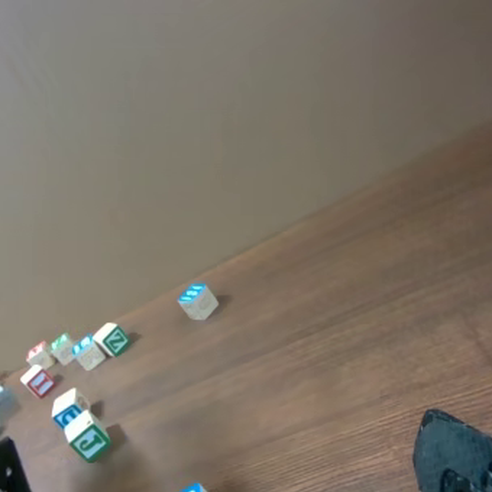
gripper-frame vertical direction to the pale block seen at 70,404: Down
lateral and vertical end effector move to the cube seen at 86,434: Left by 9.9 cm and down by 26.1 cm
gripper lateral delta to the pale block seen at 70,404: Left by 12.8 cm
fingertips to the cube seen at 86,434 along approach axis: 25.8 cm
